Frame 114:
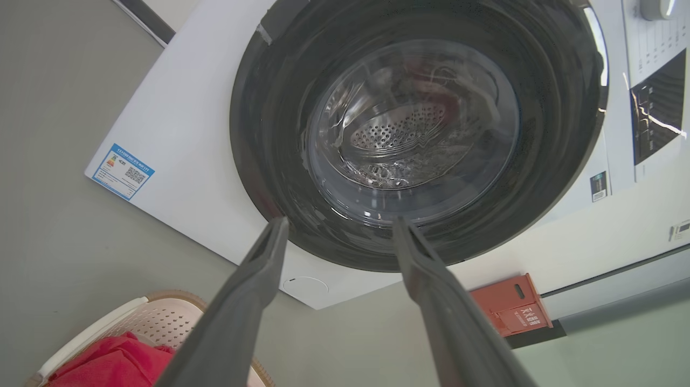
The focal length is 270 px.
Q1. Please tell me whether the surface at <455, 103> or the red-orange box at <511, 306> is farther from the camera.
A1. The red-orange box at <511, 306>.

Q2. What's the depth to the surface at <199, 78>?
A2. Roughly 30.3 centimetres.

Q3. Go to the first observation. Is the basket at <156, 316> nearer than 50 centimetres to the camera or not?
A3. Yes.

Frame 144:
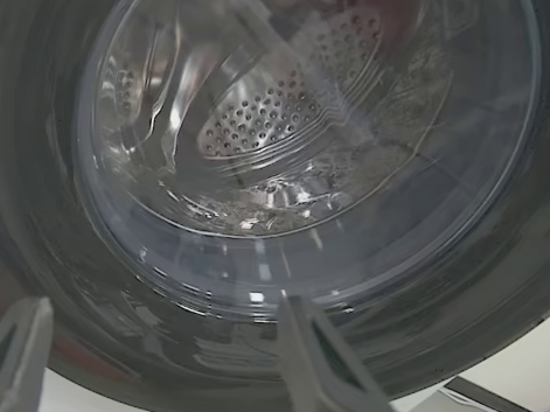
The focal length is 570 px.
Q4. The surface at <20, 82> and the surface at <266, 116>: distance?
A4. Roughly 16.8 centimetres.

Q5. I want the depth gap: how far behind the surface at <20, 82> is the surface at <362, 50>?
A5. Roughly 9.2 centimetres.

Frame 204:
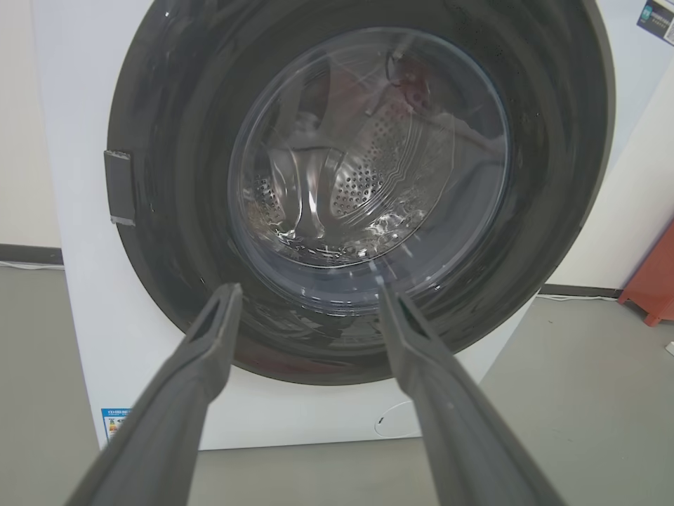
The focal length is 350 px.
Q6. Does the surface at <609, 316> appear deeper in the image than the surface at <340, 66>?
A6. Yes.

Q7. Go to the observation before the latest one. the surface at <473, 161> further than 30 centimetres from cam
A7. Yes.

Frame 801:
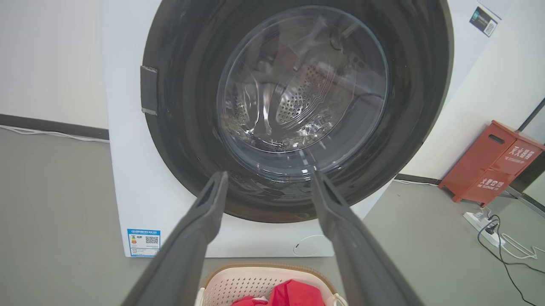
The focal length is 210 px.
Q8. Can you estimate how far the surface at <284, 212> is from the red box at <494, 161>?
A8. Roughly 118.5 centimetres.

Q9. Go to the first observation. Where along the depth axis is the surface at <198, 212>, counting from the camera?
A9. Roughly 45.7 centimetres.

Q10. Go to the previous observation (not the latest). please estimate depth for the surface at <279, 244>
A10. Roughly 37.4 centimetres.

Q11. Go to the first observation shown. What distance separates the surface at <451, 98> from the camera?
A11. Roughly 34.8 centimetres.

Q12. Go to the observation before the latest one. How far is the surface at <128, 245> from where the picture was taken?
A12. Roughly 28.0 centimetres.

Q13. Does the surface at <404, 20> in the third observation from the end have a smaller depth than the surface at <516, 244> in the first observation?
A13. Yes.

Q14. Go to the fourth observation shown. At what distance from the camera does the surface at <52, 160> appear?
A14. Roughly 63.3 centimetres.

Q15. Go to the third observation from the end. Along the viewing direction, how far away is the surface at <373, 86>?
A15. Roughly 40.2 centimetres.

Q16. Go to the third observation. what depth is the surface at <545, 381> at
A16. Roughly 79.0 centimetres.

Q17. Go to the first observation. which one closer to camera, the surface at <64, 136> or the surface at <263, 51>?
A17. The surface at <263, 51>.

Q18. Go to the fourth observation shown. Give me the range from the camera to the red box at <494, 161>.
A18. Roughly 94.2 centimetres.

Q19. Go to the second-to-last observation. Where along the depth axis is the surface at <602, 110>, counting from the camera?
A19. Roughly 32.0 centimetres.

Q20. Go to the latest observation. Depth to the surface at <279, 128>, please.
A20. Roughly 39.5 centimetres.

